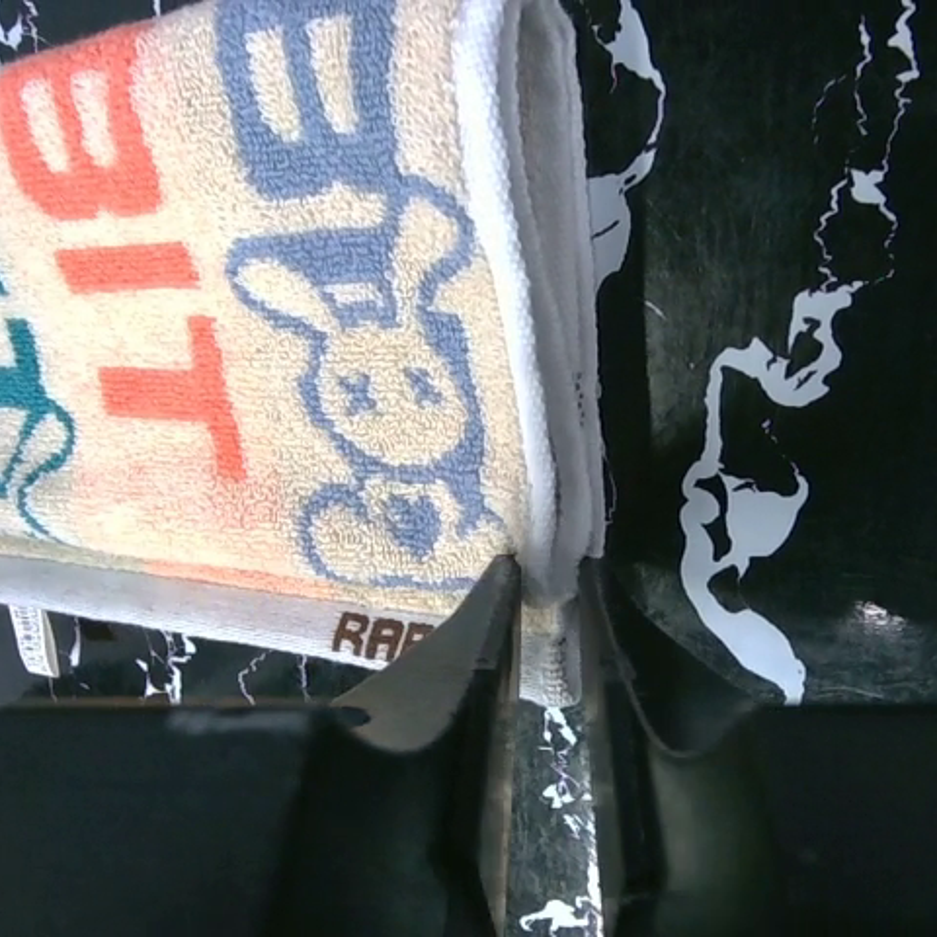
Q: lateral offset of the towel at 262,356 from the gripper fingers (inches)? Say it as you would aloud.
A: Left: two inches
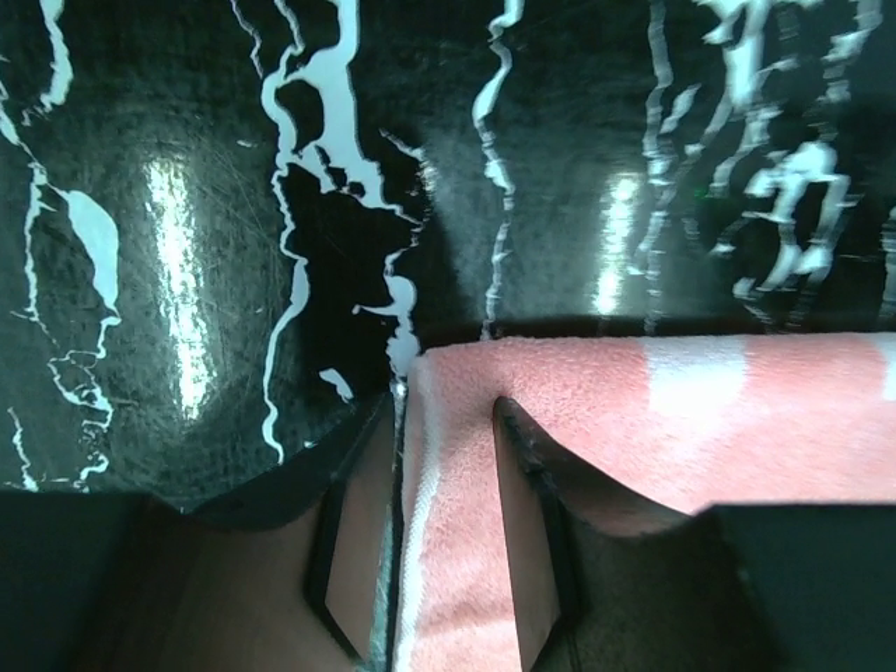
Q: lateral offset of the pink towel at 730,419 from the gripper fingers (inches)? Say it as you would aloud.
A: Right: four inches
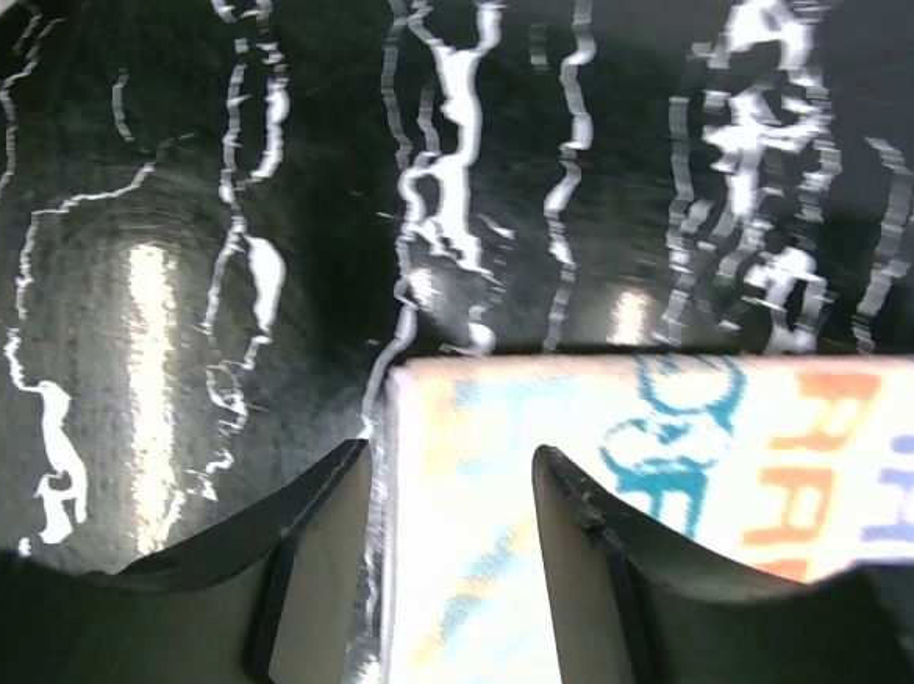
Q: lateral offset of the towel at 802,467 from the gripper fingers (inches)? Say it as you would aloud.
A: Right: five inches
